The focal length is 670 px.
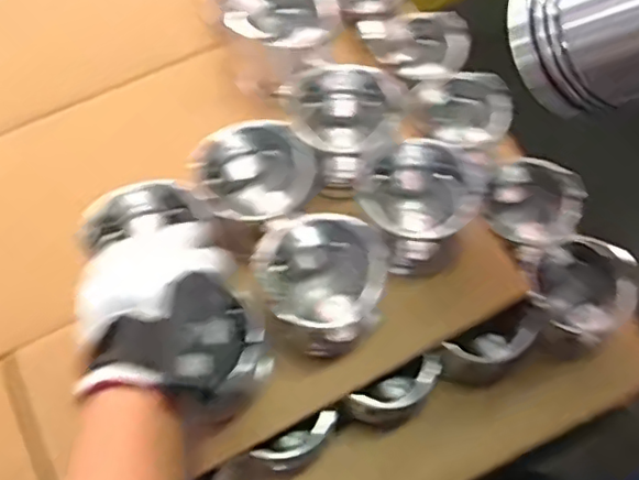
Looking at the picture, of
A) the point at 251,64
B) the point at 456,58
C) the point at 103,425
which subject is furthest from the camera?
the point at 456,58

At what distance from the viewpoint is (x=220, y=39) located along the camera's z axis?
0.652m

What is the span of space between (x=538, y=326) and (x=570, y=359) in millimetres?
94

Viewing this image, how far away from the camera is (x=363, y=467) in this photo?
2.094ft

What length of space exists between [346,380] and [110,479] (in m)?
0.224

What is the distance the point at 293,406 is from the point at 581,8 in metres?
0.345

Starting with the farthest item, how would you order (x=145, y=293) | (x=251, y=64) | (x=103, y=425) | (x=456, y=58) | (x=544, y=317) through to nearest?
(x=456, y=58) > (x=251, y=64) > (x=544, y=317) > (x=145, y=293) > (x=103, y=425)

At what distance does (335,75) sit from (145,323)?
0.913 feet

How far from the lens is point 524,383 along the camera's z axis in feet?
2.099

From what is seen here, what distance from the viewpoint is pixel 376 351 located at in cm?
54.1

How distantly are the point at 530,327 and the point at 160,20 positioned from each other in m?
0.458

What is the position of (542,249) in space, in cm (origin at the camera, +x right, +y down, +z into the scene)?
(20.4, 0.9, 60.3)

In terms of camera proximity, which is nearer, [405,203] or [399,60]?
[405,203]

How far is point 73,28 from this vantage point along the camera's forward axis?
26.80 inches

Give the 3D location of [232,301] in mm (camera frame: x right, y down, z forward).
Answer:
(-62, 43, 476)

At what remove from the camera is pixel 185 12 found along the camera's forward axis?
659 mm

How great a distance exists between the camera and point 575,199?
1.985 ft

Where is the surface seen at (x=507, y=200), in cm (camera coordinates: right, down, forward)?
(18.5, -3.8, 64.9)

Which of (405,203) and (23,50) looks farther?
(23,50)

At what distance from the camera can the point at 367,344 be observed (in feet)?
1.778

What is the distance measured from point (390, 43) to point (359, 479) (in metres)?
0.453

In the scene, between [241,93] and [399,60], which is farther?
[399,60]

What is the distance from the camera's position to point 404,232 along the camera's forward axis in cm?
50.1
